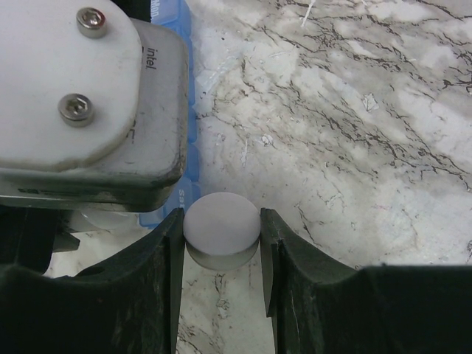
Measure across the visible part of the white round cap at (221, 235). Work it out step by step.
Physical size: about 3.8 cm
Opposite edges: (221, 192), (221, 269)
Apparent size = 269 - 192 = 77 px
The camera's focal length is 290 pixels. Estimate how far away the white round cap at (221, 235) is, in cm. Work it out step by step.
Distance from the camera = focal length * physical size / apparent size = 290 * 3.8 / 77 = 14.3 cm
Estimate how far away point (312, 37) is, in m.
0.197
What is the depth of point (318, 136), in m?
0.188
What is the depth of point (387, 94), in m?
0.179
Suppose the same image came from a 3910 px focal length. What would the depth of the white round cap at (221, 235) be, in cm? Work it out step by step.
Distance from the camera = focal length * physical size / apparent size = 3910 * 3.8 / 77 = 193.0 cm
